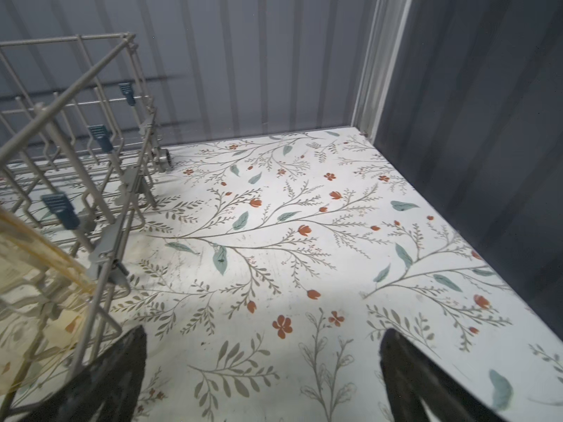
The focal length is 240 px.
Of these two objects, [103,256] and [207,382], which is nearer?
[103,256]

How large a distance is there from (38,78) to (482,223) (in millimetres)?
654

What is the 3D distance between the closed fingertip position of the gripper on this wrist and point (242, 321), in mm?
111

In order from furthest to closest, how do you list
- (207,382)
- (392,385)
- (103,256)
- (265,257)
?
1. (265,257)
2. (207,382)
3. (103,256)
4. (392,385)

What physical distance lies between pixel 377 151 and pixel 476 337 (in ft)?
0.887

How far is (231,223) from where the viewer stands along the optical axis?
10.79 inches

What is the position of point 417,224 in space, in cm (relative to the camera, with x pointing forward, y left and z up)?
(28.5, -15.6, -1.4)

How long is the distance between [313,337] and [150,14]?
1.424 ft

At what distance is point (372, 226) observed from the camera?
280 mm

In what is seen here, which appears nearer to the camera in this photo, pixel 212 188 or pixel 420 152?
pixel 212 188

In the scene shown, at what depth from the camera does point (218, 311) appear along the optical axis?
0.202 meters

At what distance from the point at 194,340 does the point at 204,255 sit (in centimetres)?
7.9

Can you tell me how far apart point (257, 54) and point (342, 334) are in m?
0.390

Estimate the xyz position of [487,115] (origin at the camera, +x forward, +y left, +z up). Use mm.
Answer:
(283, -232, 101)

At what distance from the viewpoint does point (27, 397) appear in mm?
152

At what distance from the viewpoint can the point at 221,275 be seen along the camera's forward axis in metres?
0.227

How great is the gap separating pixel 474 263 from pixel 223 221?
0.867 ft

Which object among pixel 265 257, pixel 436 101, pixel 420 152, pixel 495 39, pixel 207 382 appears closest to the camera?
pixel 207 382

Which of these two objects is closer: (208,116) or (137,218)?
(137,218)

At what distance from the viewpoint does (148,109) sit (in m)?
0.291

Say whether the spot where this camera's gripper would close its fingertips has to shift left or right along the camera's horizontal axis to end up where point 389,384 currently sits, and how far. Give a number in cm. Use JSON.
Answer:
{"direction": "right", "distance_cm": 4.8}

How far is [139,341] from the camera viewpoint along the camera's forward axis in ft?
0.266

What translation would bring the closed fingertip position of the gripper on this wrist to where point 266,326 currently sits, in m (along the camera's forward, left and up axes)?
(0.099, 0.007, -0.039)

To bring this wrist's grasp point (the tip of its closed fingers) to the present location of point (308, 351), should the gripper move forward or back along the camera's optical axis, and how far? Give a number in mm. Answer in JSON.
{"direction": "forward", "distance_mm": 88}

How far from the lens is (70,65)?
0.336m

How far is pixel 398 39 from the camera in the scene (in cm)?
39.1

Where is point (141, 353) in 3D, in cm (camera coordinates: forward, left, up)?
(7.9, 4.9, -4.6)
